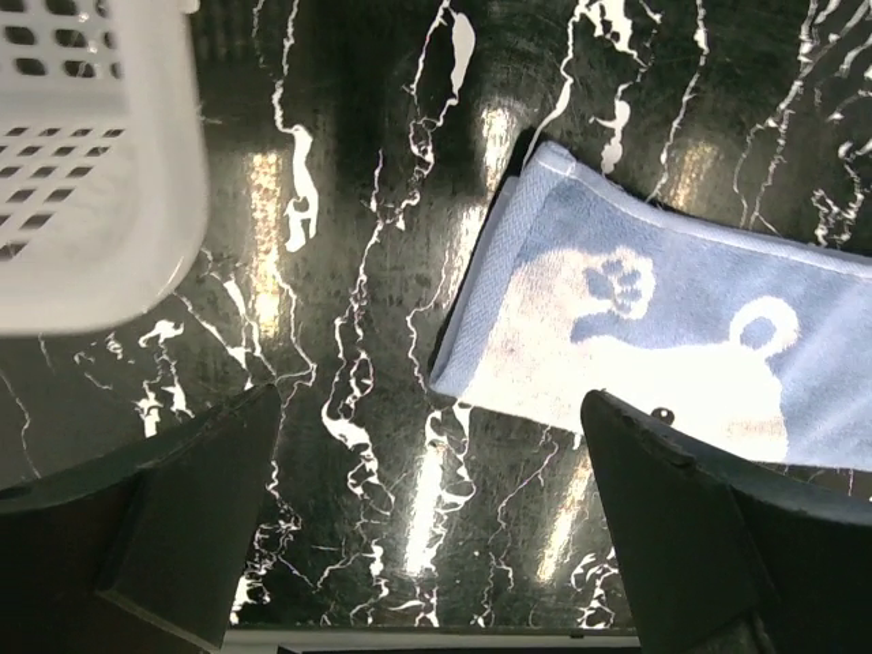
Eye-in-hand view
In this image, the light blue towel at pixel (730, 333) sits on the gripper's right.
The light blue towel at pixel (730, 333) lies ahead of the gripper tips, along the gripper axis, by 8.7 cm.
